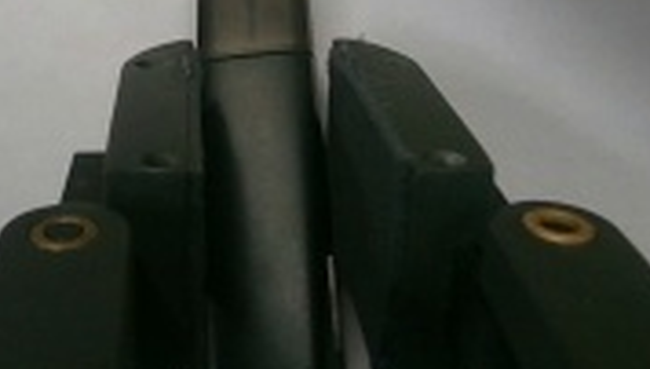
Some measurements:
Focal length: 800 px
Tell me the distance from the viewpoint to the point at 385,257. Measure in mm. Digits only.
79

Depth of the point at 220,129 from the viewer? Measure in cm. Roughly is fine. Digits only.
9

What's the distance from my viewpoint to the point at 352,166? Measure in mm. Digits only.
88

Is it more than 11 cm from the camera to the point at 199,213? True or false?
false

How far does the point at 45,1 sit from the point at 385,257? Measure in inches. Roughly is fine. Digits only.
3

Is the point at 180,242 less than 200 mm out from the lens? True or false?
true

